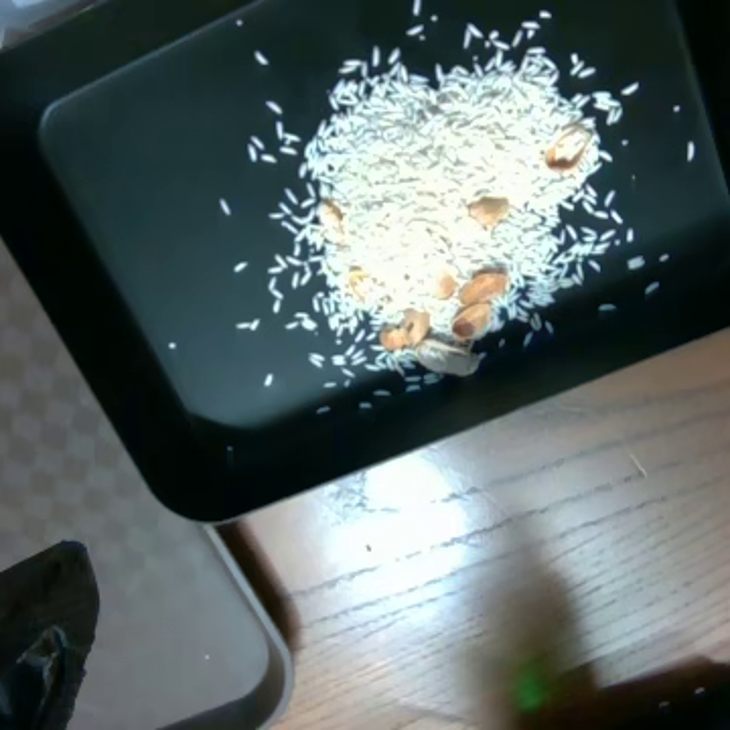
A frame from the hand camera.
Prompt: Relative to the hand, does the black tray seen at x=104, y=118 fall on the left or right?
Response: left

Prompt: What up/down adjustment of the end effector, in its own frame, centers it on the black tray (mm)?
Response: up: 51

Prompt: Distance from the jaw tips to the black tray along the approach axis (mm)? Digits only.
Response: 202

